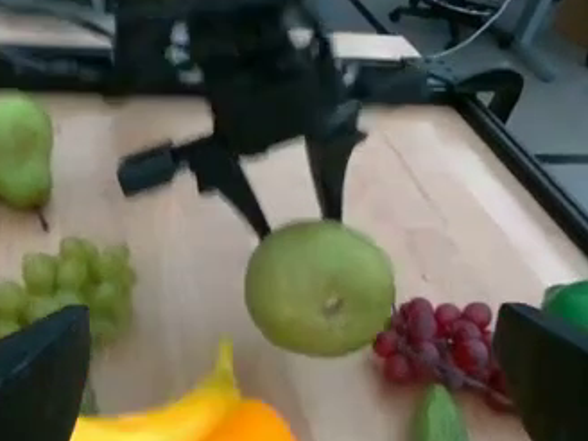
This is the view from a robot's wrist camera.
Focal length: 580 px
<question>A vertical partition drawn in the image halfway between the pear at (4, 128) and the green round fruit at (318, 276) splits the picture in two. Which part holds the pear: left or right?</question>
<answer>Left.</answer>
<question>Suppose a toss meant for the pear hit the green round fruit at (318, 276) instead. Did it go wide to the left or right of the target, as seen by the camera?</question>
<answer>Right.</answer>
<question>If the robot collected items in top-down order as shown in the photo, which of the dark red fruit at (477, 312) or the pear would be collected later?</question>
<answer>The dark red fruit.</answer>
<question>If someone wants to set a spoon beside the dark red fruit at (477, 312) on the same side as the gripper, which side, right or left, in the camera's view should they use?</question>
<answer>Left.</answer>
